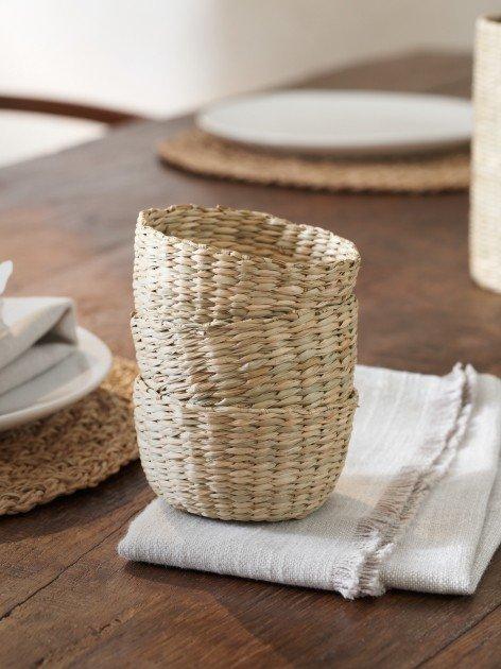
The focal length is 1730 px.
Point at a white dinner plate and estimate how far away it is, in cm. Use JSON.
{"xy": [341, 122], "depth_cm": 188.2}
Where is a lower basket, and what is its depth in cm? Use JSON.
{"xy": [242, 456], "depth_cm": 90.6}
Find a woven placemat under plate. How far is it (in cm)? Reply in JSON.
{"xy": [315, 170], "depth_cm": 172.8}
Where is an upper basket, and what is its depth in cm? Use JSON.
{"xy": [236, 264], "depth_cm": 87.5}
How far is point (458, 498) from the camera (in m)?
0.951
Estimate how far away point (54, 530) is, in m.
0.956
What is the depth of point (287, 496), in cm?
92.0
